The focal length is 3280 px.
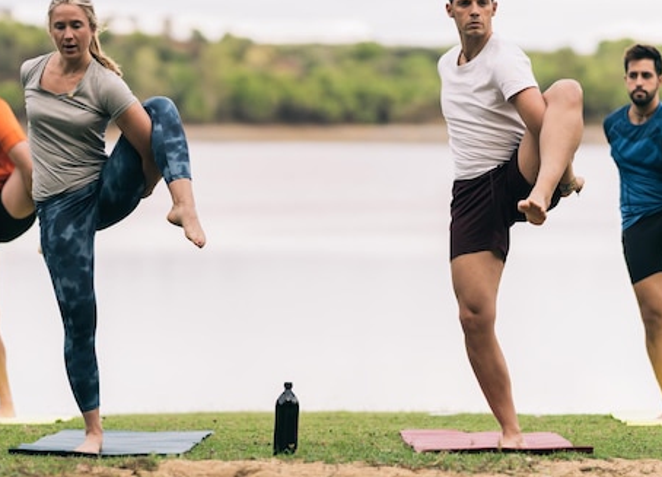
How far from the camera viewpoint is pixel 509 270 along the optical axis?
216 ft

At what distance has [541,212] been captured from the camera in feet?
52.3

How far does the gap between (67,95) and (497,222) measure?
94.3 inches

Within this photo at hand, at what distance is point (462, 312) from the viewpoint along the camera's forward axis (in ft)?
57.7

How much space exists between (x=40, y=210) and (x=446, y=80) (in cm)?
232

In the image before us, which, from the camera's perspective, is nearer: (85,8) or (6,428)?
(85,8)

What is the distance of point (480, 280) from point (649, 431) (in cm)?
390

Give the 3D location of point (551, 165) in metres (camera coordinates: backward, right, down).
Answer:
(-16.36, 1.10, -0.36)

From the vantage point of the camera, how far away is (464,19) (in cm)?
1740

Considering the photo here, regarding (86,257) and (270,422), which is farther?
(270,422)

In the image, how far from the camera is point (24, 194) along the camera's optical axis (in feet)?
71.4

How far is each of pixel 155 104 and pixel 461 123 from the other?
181 centimetres

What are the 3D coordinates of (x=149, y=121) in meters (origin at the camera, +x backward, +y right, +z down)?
(-16.65, -0.92, -0.59)

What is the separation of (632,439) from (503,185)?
2996mm

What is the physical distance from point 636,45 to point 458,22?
4.44m

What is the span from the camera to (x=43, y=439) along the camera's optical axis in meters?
18.2

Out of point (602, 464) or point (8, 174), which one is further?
point (8, 174)

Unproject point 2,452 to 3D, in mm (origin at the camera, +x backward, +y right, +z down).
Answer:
(-17745, -1776, 1158)

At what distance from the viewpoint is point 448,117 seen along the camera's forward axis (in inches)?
703

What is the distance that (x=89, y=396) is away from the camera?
683 inches

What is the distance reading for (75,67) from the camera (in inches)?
671
